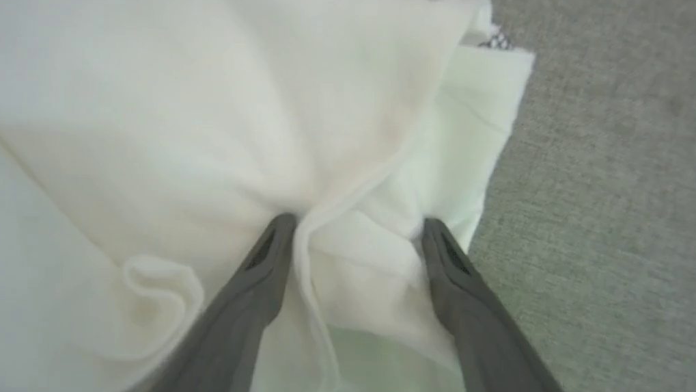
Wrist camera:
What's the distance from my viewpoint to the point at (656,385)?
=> Approx. 9.6 centimetres.
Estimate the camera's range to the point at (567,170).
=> Approx. 9.1 centimetres.
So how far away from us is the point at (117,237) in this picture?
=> Approx. 10.3 centimetres.
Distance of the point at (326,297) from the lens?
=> Approx. 9.8 centimetres.
